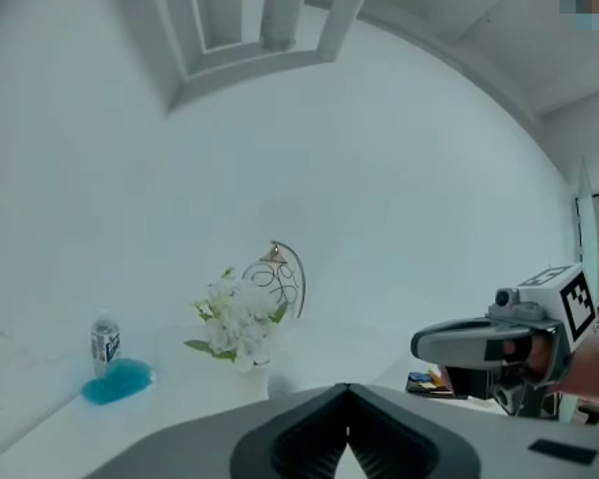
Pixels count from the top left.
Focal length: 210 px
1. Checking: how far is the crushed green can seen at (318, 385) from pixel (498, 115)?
I can't tell, because I don't see any crushed green can.
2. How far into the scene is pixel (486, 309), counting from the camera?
It's about 67 centimetres away.
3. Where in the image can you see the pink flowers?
I can't spot any pink flowers.
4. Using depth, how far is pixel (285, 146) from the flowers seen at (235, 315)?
Straight line: 59 centimetres.
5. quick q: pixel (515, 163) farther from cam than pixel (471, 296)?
yes
